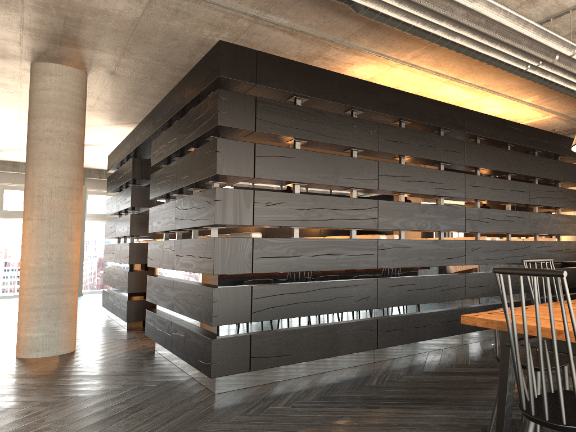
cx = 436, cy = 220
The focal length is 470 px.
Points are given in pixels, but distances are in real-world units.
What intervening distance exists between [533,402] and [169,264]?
4.13 m

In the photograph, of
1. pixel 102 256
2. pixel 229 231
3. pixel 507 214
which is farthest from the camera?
pixel 102 256

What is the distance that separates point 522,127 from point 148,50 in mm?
4318

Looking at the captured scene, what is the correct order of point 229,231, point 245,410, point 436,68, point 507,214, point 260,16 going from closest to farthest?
point 245,410, point 260,16, point 436,68, point 507,214, point 229,231

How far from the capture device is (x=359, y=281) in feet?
14.5

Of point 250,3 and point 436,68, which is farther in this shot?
point 436,68

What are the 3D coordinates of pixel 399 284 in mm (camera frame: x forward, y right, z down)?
(4727, -369, 643)

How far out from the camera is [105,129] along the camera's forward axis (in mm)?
7739

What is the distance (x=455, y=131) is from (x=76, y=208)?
4278 mm

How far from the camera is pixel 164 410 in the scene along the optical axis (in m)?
3.21

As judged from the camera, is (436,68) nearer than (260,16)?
No

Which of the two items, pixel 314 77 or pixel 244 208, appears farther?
pixel 314 77

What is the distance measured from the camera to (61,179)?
4997 millimetres

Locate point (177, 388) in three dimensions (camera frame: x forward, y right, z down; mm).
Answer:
(3733, -2061, 1338)

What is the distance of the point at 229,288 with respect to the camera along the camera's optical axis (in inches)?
143

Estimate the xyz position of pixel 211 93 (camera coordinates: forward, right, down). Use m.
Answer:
(4.03, -1.94, -1.10)

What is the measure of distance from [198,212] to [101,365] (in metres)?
1.96

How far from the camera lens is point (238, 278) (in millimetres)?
3728

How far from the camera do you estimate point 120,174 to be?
23.3 feet

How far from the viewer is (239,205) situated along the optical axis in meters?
3.71

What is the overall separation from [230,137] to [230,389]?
208 cm

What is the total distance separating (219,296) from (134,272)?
364 cm

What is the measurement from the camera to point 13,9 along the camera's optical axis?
389 cm
